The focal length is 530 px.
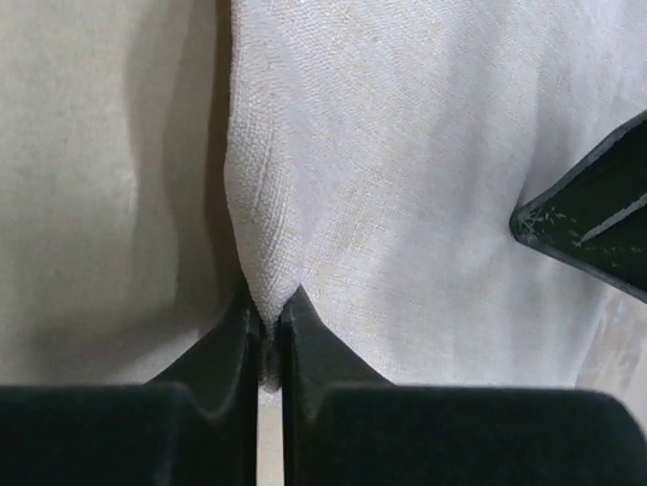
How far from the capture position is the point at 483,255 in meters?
0.219

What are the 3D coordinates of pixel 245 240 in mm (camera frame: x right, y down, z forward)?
(-20, -1, 131)

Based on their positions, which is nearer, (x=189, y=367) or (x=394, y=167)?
(x=189, y=367)

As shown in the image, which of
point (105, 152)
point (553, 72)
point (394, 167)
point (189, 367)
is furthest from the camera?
point (553, 72)

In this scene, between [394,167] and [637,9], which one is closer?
[394,167]

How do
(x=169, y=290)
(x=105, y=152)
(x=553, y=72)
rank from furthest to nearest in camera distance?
1. (x=553, y=72)
2. (x=169, y=290)
3. (x=105, y=152)

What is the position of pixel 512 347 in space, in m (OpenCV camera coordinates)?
(0.085, 0.048, 0.246)

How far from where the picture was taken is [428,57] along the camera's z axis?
0.175 m

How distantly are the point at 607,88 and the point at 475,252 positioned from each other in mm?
108

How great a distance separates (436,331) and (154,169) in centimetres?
13.2

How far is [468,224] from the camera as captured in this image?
0.684 ft

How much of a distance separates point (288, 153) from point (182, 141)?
0.094 ft

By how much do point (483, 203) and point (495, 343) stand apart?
6.7 centimetres

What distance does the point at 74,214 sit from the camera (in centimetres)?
11.5

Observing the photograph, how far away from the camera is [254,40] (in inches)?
5.07

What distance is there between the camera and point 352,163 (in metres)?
0.163

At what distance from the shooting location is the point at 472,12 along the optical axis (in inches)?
7.19

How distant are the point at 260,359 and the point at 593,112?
0.722ft

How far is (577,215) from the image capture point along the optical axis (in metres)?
0.199

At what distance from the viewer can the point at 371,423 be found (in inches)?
1.30

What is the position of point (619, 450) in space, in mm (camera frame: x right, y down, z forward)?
(18, 13, 34)

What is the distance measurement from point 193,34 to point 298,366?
8.4cm

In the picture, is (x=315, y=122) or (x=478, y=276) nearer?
(x=315, y=122)
